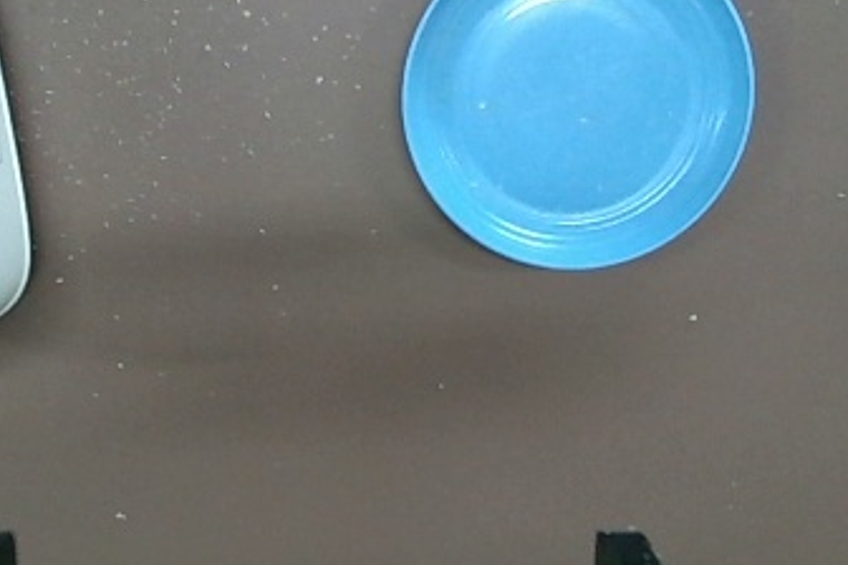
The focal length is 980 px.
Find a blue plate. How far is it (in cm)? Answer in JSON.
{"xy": [579, 81], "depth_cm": 56.5}
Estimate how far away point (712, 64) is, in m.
0.556
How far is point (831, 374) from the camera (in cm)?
60.5
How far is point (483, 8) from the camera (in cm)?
55.4
